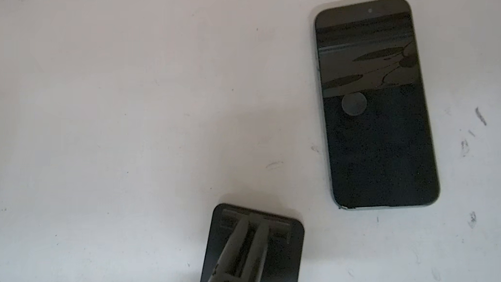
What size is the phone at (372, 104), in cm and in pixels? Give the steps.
Real size ~ 14.8 cm
Edges: (357, 3), (388, 206)
Size in the image = sqrt((388 - 357)**2 + (206 - 3)**2) = 205 px
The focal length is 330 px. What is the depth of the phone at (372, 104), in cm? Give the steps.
Distance from the camera = focal length * real size / size in the image = 330 * 14.8 / 205 = 23.8 cm
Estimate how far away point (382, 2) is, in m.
0.256
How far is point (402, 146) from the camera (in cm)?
23.5
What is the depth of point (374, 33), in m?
0.253
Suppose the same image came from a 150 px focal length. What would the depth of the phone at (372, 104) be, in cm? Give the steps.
Distance from the camera = focal length * real size / size in the image = 150 * 14.8 / 205 = 10.8 cm
